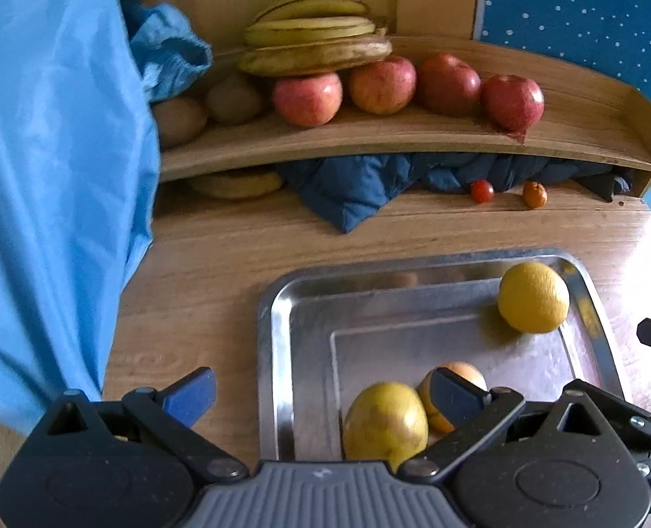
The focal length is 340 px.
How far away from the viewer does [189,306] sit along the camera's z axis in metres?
0.27

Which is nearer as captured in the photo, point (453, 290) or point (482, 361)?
point (482, 361)

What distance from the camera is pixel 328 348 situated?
24.4 centimetres

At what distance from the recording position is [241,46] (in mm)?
287

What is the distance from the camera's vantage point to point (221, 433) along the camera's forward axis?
0.21 m

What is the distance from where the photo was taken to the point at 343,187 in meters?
0.30

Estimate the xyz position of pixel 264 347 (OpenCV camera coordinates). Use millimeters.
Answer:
(-44, 59, 231)

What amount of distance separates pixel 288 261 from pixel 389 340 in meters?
0.11

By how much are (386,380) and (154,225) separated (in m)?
0.28

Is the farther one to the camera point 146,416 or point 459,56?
point 459,56

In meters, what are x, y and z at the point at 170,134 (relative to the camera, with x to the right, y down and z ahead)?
(-0.149, -0.128, 0.281)

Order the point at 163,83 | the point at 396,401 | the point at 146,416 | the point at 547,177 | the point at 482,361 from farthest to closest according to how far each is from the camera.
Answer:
the point at 547,177, the point at 163,83, the point at 482,361, the point at 396,401, the point at 146,416

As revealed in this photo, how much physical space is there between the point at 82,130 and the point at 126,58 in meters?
0.08

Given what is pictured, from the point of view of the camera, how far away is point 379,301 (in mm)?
263

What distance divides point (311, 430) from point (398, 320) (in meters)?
0.11

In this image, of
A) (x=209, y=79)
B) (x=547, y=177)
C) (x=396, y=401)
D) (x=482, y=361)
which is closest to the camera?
(x=396, y=401)

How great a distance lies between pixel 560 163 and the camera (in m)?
0.32

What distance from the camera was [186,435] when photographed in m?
0.06

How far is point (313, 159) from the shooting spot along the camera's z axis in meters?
0.30

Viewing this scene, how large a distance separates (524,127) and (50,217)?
1.444 feet

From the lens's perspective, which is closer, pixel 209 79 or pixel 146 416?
pixel 146 416

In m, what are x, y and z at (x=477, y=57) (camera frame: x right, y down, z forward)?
(0.170, -0.237, 0.297)

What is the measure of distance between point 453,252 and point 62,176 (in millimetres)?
347
